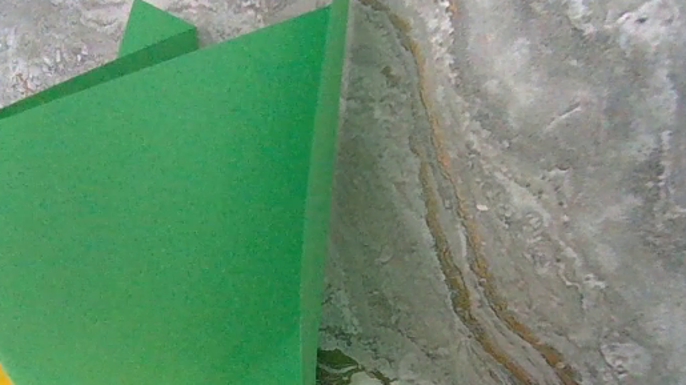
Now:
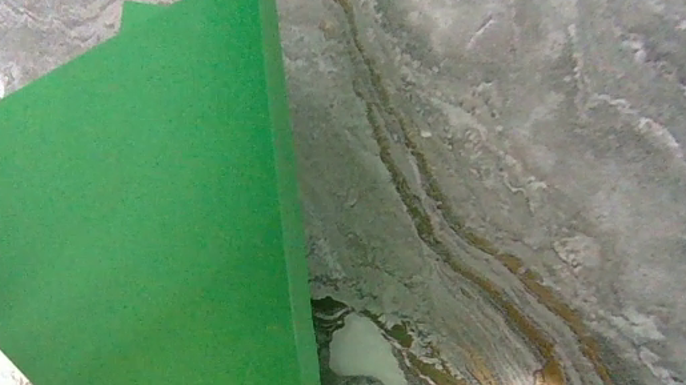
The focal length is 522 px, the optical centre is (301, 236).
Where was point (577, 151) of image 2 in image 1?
[645, 258]
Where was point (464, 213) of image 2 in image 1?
[508, 296]
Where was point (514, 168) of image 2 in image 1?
[573, 262]
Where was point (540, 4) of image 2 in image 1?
[635, 103]
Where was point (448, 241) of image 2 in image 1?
[484, 320]
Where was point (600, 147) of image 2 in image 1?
[671, 260]
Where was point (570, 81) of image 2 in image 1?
[653, 188]
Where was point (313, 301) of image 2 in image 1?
[320, 350]
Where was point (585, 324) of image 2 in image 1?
out of view
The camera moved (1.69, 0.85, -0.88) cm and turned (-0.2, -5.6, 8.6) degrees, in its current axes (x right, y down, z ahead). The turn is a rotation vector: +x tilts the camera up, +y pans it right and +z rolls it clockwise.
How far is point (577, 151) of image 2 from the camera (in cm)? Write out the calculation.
Same point in image 1: (645, 258)
Lens distortion: small
Without the rotation = (645, 258) rotated by (0.2, 5.6, -8.6) degrees = (723, 198)
Disparity in x = 723 − 577 = 146 px
Pixels from centre = 723 − 301 = 422 px
Depth = (focal length × move right − pixels from centre × move ahead) / disparity = (522 × 1.69 − 422 × (-0.88)) / 146 = (882.18 − (-371.36)) / 146 = 1253.54 / 146 = 8.6 cm
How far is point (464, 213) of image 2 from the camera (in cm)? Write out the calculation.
Same point in image 1: (508, 296)
Lens distortion: small
Without the rotation = (508, 296) rotated by (0.2, 5.6, -8.6) degrees = (576, 260)
Disparity in x = 576 − 464 = 112 px
Pixels from centre = 576 − 301 = 275 px
Depth = (focal length × move right − pixels from centre × move ahead) / disparity = (522 × 1.69 − 275 × (-0.88)) / 112 = (882.18 − (-242)) / 112 = 1124.18 / 112 = 10.0 cm
